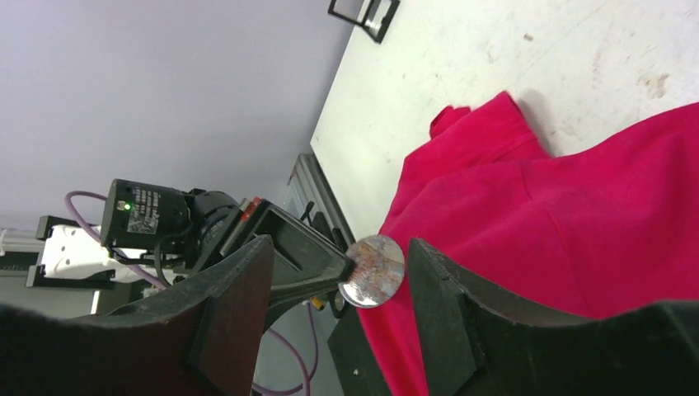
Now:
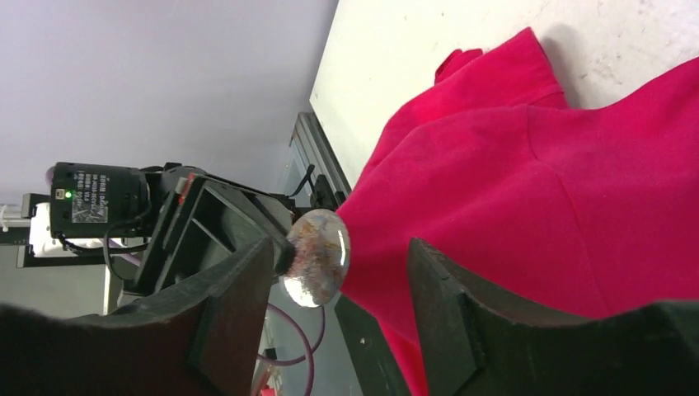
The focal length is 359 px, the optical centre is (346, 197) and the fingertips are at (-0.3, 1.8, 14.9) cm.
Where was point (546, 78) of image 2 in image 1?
[519, 129]
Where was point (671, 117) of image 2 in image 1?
[628, 165]
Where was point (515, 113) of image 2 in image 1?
[512, 165]
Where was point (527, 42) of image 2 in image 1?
[505, 102]
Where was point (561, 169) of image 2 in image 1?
[550, 206]
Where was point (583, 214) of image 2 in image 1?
[569, 242]
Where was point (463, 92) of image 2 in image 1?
[457, 142]
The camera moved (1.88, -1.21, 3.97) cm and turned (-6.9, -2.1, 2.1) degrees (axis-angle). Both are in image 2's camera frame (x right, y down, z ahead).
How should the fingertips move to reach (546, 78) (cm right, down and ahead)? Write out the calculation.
In image 1: (519, 129)
Lens distortion: small
Corrected for the turn = (519, 129) rotated by (6.9, 2.1, -2.1) degrees = (538, 74)
Shift in x = 538 - 546 = -8 px, too small to triangulate
Depth by eye ~ 25.1 cm
Right of the camera = (x - centre x) * depth / focal length = (546 - 346) * 25.1 / 359 = 14.0 cm
Down from the camera = (y - centre y) * depth / focal length = (78 - 197) * 25.1 / 359 = -8.3 cm
From the fingertips = (right, down, depth) - fingertips = (14.0, -8.3, 25.1) - (-0.3, 1.8, 14.9) = (14.3, -10.1, 10.2) cm
Between the fingers? no
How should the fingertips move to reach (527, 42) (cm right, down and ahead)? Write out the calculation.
In image 1: (505, 102)
Lens distortion: small
Corrected for the turn = (505, 102) rotated by (6.9, 2.1, -2.1) degrees = (523, 45)
Shift in x = 523 - 527 = -4 px, too small to triangulate
Depth by eye ~ 25.8 cm
Right of the camera ~ 13.1 cm
Down from the camera ~ -11.3 cm
From the fingertips = (right, down, depth) - fingertips = (13.1, -11.3, 25.8) - (-0.3, 1.8, 14.9) = (13.4, -13.1, 10.9) cm
Between the fingers? no
